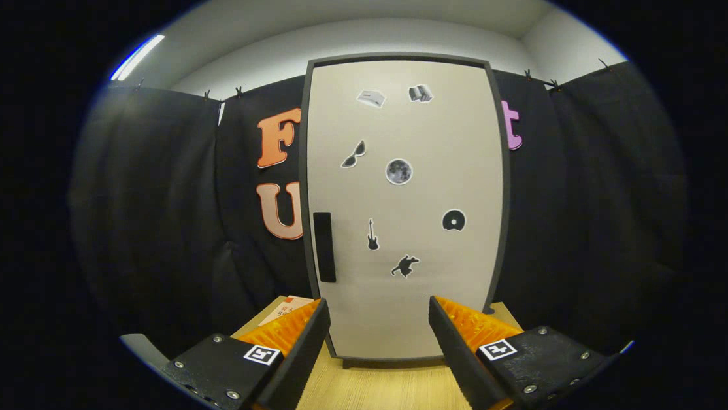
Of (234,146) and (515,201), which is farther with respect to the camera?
(234,146)

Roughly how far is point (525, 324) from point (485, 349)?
143.3 centimetres

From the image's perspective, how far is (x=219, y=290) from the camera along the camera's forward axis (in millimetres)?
889

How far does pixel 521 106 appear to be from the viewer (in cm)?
70.8

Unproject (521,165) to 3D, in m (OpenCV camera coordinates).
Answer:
(0.696, -0.210, 0.751)

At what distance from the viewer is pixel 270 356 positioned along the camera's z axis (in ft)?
0.200

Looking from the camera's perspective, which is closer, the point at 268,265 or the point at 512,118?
the point at 512,118

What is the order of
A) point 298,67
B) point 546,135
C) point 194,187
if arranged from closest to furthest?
1. point 546,135
2. point 194,187
3. point 298,67

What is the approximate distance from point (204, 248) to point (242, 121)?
0.779 meters

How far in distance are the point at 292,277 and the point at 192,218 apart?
0.641 meters

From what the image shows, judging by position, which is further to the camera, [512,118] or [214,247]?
[214,247]

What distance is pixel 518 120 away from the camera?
724mm

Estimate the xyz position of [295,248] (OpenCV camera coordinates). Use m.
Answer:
(-0.334, 0.240, 0.984)

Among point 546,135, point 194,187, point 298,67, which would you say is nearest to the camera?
point 546,135

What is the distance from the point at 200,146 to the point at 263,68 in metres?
0.736

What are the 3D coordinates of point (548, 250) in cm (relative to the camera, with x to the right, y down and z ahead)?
(93.1, 25.3, 76.1)

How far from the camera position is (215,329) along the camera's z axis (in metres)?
0.772

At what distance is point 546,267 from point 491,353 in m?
1.190

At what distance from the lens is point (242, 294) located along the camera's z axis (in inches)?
39.47

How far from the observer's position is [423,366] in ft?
1.310

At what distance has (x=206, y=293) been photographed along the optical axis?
0.804 m

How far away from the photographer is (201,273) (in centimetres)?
81.4

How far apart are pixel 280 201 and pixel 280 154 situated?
0.247 meters
